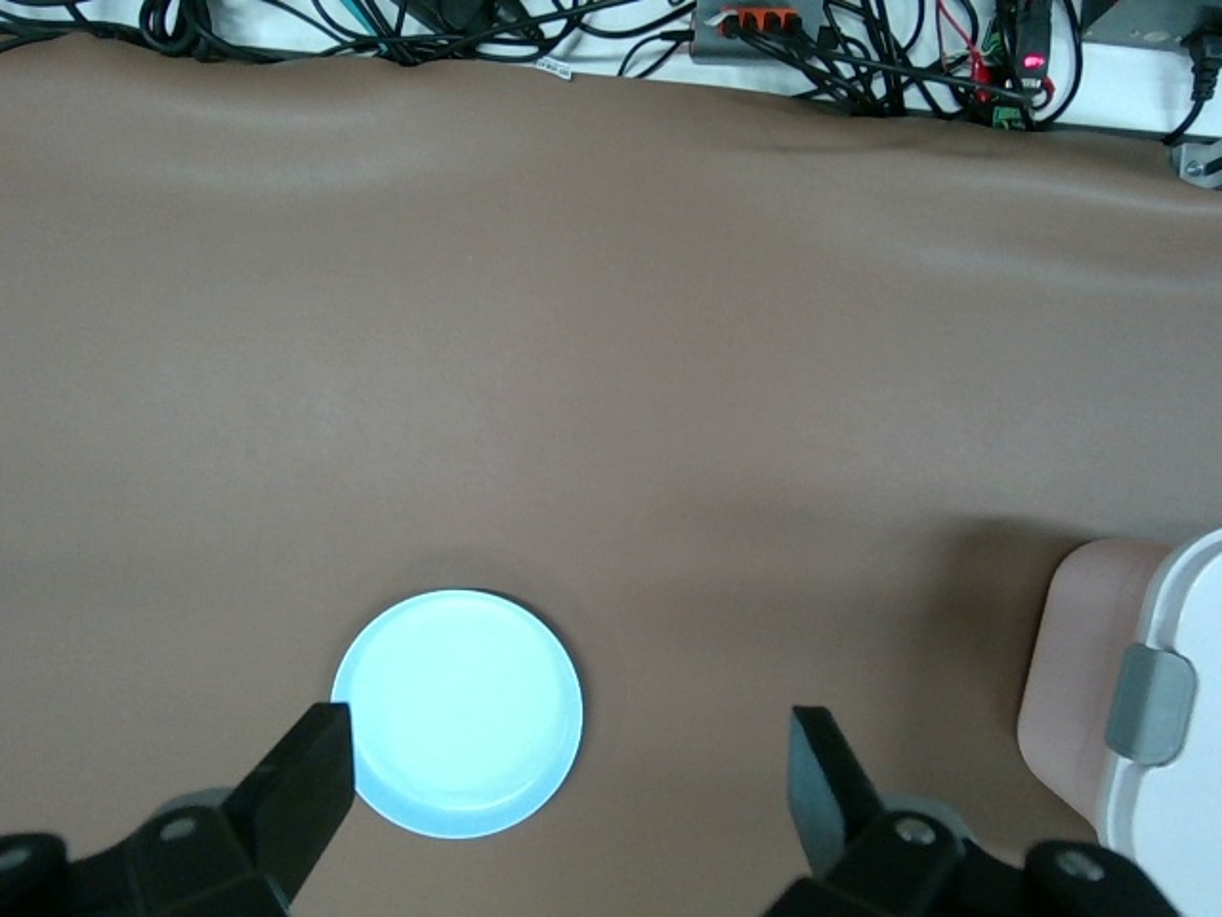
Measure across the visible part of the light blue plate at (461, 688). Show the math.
Physical size: about 18.6 cm
Edges: (430, 592), (493, 832)
Size in pixels = sqrt((493 - 430)^2 + (832 - 592)^2) = 248 px
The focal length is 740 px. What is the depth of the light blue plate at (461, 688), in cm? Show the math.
Depth = focal length * physical size / size in pixels = 740 * 18.6 / 248 = 55.5 cm
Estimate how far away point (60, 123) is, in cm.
55.0
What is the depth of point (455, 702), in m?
0.56
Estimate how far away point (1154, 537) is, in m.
0.58
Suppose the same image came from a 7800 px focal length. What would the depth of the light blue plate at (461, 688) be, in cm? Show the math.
Depth = focal length * physical size / size in pixels = 7800 * 18.6 / 248 = 585.0 cm
